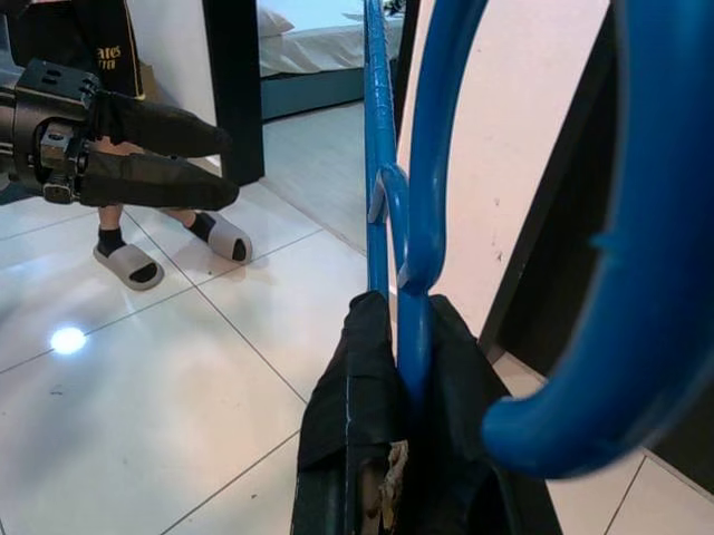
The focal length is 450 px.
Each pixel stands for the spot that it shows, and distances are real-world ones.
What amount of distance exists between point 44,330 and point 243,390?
0.48 metres

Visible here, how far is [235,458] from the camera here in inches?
32.80

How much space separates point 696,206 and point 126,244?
130.4 centimetres

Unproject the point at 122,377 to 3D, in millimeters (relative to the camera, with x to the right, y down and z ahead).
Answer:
(-493, 249, 933)

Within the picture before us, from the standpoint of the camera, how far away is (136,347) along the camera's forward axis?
0.99 m

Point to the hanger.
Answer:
(415, 223)

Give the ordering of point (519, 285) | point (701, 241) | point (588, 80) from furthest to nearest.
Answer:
point (519, 285) > point (588, 80) > point (701, 241)

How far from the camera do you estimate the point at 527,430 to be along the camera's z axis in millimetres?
66

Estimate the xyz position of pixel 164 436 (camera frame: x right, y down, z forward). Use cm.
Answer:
(-36.9, 34.0, 85.0)

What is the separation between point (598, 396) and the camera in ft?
0.20

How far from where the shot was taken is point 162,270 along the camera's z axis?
3.852 feet

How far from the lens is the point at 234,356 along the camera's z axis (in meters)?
1.01

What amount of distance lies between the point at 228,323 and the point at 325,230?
458mm

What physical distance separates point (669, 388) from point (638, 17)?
1.98 inches

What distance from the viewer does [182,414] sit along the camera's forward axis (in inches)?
34.87

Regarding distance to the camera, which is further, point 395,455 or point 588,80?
point 588,80

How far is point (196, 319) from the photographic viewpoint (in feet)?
3.51

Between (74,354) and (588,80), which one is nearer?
(588,80)
